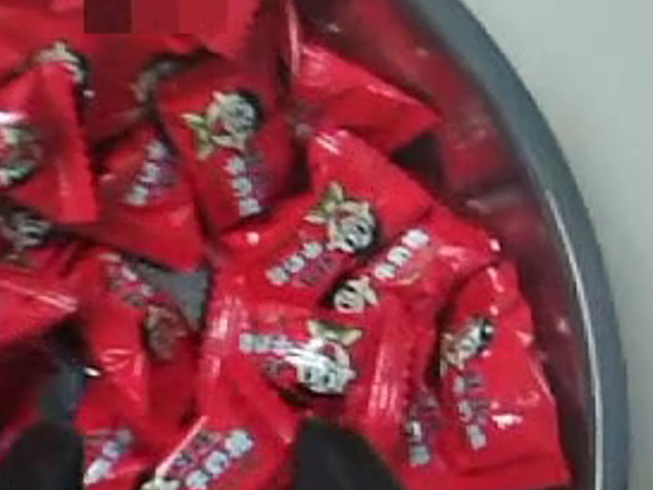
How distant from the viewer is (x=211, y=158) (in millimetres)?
229

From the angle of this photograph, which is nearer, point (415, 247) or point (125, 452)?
point (125, 452)

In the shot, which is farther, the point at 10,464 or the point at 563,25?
the point at 563,25

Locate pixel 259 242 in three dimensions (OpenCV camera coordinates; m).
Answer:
(-0.014, 0.000, 0.242)

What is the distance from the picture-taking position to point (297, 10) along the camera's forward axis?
24.1 cm

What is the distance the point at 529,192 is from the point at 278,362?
0.059m

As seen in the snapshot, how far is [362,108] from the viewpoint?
24.3 centimetres

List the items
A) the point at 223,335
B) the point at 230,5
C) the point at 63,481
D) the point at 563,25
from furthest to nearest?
1. the point at 563,25
2. the point at 223,335
3. the point at 230,5
4. the point at 63,481

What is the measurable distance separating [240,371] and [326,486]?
129mm

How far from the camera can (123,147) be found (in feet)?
0.746

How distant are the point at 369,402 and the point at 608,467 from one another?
4.6 centimetres

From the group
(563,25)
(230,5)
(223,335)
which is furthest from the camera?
(563,25)

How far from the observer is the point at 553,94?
281 millimetres

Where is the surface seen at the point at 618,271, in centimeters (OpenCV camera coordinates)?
(6.7, 0.6, 28.4)

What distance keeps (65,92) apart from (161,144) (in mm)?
22

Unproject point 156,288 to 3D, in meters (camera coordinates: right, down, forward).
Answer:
(-0.035, 0.009, 0.240)

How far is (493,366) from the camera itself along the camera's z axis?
0.773 ft

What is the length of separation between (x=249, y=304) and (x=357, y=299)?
0.072ft

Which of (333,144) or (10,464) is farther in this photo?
(333,144)

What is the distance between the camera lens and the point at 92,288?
0.222 metres

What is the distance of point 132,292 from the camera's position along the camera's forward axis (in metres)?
0.228

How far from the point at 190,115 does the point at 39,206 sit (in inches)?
1.32

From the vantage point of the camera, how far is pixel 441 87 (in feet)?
0.784
